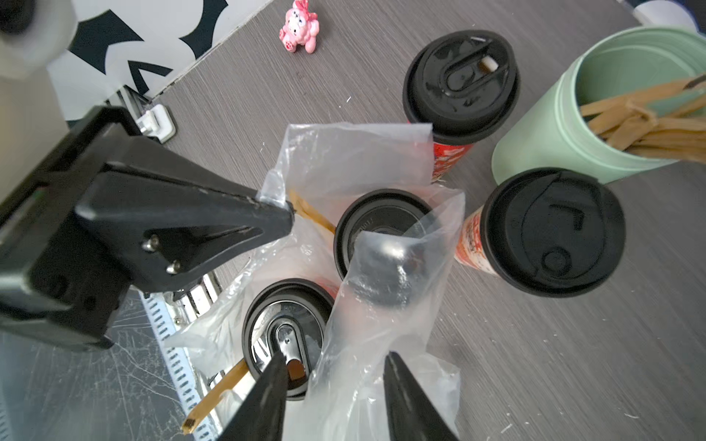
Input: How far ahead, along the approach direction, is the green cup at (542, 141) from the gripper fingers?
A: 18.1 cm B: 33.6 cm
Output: A: 18.1 cm
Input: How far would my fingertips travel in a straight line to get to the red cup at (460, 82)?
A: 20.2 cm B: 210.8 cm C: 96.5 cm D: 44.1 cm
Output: A: 20.2 cm
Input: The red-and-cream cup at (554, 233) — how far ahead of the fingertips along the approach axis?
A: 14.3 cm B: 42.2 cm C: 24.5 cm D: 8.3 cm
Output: D: 8.3 cm
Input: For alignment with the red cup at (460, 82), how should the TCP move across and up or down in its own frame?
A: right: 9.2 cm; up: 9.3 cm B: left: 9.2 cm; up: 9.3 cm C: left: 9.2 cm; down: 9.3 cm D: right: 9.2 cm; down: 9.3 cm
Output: A: right: 9.2 cm; up: 9.3 cm
